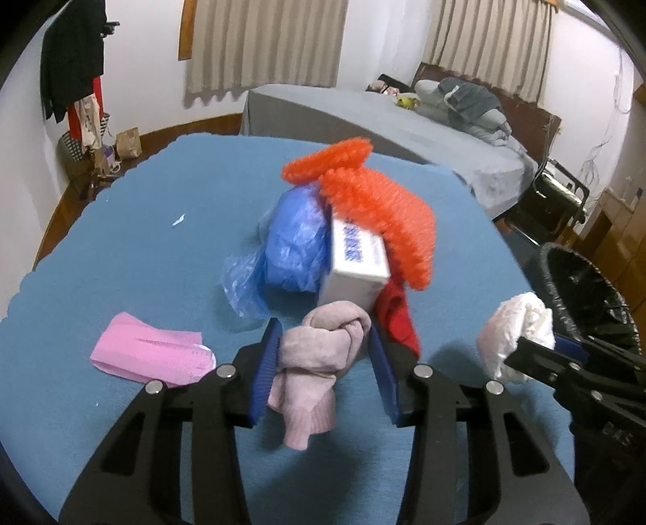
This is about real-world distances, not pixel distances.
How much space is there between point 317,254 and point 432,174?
0.362 m

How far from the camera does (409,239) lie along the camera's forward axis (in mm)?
147

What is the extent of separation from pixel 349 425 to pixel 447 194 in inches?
14.10

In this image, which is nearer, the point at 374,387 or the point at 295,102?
the point at 374,387

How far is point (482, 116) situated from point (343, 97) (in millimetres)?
964

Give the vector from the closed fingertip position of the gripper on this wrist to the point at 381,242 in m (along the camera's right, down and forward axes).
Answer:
(0.034, -0.049, 0.017)

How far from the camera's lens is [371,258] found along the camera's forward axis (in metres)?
0.135

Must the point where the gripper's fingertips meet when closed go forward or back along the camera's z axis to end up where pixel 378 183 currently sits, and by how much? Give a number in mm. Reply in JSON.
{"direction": "forward", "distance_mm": 45}

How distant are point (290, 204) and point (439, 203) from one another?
0.829 ft

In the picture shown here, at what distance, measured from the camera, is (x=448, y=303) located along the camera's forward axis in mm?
192

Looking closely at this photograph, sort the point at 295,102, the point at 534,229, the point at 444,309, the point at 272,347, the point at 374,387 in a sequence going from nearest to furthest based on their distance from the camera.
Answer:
the point at 272,347 → the point at 374,387 → the point at 444,309 → the point at 295,102 → the point at 534,229

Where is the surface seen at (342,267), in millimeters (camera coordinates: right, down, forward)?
(9, 1, 127)

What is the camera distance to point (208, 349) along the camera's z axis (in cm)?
12.4

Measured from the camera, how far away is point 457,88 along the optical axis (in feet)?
3.978

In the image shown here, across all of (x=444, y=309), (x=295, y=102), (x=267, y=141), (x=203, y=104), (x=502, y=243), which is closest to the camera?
(x=444, y=309)

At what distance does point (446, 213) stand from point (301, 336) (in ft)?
0.935

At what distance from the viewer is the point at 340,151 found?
0.513 feet

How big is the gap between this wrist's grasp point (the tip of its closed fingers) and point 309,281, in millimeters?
30

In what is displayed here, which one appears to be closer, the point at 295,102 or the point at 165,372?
the point at 165,372

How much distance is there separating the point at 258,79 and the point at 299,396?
256.2cm

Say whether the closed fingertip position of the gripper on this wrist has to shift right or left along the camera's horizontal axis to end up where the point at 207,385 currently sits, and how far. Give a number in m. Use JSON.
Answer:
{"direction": "left", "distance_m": 0.038}

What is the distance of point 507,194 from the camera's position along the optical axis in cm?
115.2

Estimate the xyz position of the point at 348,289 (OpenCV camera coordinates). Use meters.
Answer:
(0.012, 0.013, 0.133)

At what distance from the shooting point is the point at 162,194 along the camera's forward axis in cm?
25.6

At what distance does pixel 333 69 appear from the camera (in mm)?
2096

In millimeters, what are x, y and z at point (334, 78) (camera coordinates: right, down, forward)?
(108, -2082, 2198)

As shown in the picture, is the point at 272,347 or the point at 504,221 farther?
the point at 504,221
